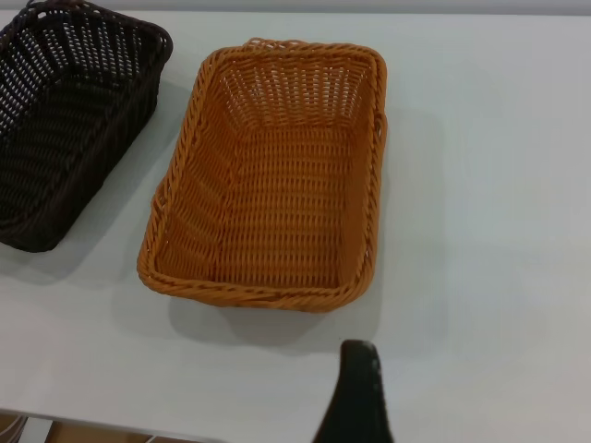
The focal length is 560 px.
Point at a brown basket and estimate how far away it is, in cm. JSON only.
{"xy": [263, 221], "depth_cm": 54.7}
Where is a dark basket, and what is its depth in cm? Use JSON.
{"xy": [80, 64], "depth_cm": 67.6}
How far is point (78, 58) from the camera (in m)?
0.67
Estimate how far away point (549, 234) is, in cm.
52.1
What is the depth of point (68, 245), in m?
0.57
